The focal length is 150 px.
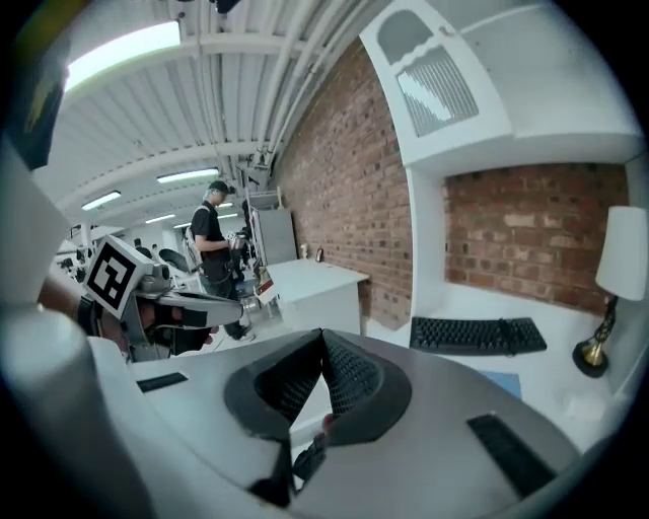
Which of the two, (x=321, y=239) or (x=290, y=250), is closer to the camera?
(x=321, y=239)

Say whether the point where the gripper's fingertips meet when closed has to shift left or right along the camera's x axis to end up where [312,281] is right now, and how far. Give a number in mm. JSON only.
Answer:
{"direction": "left", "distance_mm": 79}

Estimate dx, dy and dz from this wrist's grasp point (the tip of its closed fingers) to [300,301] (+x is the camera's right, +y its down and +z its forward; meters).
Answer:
(-0.129, 0.214, 0.744)

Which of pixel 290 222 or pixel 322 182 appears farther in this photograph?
pixel 290 222

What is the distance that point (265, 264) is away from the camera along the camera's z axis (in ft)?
7.380

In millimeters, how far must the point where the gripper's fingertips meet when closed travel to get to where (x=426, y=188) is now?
551

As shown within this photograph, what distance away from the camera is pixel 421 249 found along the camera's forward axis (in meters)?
0.439

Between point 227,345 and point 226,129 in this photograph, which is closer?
point 227,345

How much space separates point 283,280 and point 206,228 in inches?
32.22

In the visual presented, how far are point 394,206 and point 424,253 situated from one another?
43.8 cm

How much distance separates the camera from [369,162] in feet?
2.829

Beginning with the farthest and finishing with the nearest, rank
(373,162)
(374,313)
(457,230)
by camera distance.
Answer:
(374,313), (373,162), (457,230)

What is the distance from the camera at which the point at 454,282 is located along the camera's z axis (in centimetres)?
56.4

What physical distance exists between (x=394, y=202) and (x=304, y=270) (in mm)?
1007

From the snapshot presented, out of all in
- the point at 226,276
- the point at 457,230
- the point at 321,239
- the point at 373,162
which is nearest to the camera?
the point at 457,230

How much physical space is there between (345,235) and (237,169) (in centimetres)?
302.4

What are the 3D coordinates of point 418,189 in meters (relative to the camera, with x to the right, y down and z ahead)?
(0.289, -0.203, 0.408)

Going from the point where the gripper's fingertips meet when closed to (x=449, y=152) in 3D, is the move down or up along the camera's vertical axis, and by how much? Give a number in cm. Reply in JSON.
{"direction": "up", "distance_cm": 30.7}

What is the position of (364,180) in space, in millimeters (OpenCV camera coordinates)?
(266, -491, 941)

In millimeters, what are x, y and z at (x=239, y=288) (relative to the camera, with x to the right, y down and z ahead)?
(-1247, 494, 2069)

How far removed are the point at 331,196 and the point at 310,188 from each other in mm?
444

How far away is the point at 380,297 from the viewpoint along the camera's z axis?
1024mm

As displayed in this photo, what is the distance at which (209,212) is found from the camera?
1.157m

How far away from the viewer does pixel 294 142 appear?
1812mm

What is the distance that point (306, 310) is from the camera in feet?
2.864

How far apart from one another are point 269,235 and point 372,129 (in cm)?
191.0

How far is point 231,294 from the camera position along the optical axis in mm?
1397
